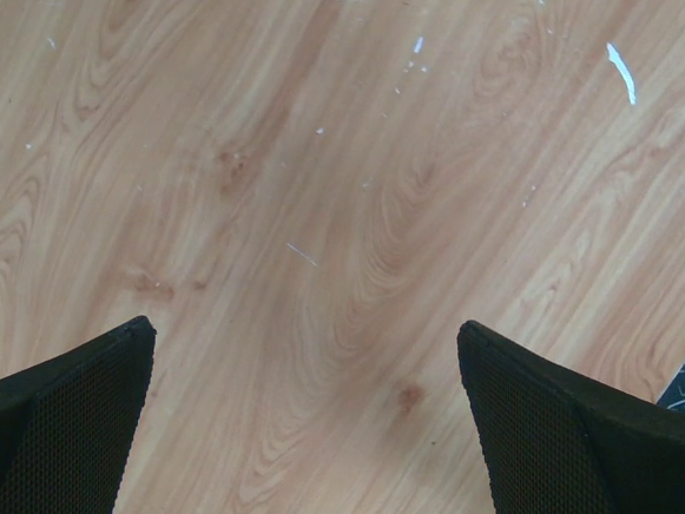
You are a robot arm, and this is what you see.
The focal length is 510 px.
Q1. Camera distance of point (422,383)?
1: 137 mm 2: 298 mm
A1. 2: 298 mm

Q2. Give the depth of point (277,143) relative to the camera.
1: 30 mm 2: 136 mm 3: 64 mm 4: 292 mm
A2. 4: 292 mm

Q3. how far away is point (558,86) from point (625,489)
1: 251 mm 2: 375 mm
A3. 1: 251 mm

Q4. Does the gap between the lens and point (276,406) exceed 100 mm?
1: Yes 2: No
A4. 1: Yes

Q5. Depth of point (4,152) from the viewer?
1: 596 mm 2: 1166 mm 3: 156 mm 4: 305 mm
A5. 4: 305 mm

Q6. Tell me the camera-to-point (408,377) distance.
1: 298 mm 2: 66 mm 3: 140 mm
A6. 1: 298 mm

